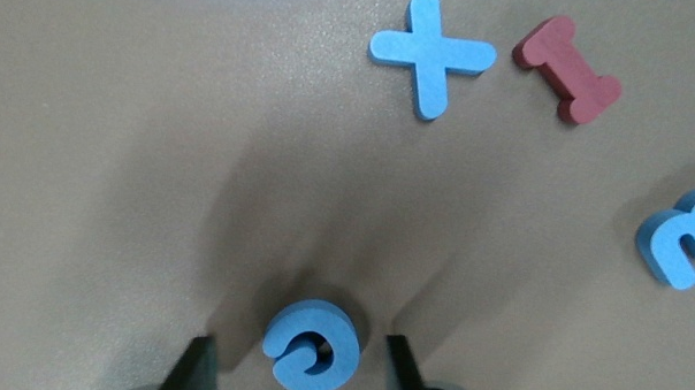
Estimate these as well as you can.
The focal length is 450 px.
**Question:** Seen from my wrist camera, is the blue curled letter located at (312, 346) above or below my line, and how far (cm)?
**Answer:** up 0.8

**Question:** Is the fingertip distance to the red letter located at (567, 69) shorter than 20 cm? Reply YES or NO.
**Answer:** YES

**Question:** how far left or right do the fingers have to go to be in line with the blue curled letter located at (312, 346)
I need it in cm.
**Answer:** right 0.5

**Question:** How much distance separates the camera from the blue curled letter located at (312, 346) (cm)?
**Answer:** 15.2

